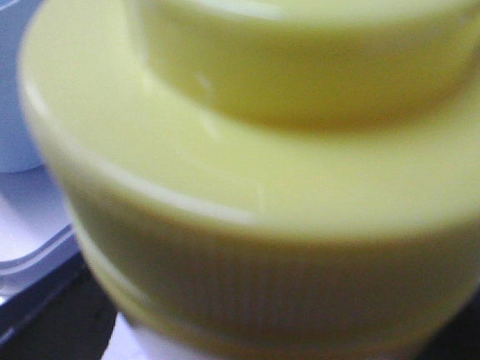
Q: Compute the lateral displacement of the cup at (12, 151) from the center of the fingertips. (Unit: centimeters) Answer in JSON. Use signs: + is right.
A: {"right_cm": -11.5}
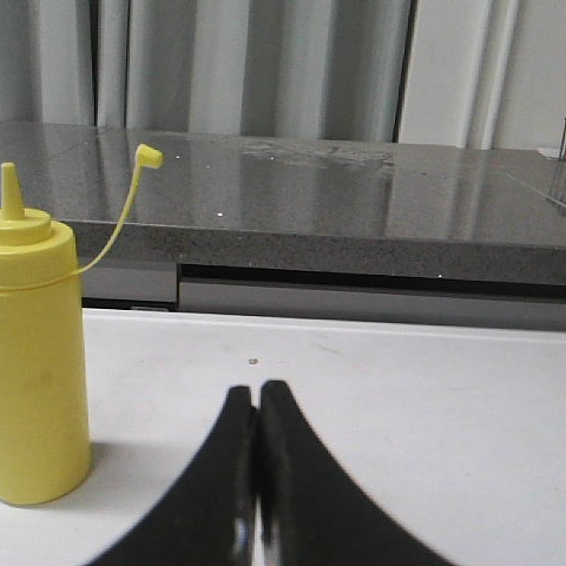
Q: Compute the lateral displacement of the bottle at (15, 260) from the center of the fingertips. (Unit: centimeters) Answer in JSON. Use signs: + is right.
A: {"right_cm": -12.4}
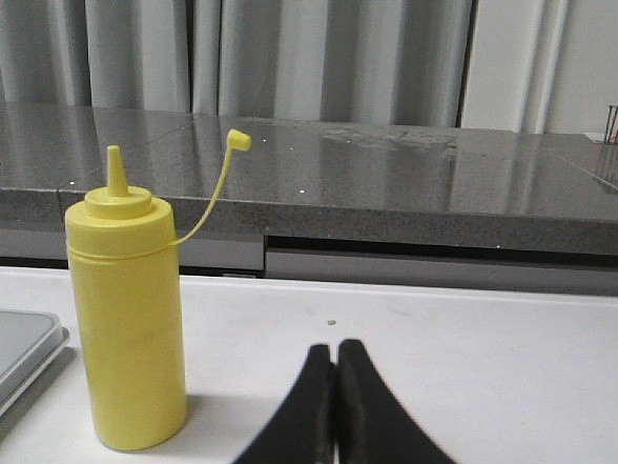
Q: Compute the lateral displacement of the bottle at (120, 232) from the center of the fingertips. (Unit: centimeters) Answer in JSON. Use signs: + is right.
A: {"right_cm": -12.5}
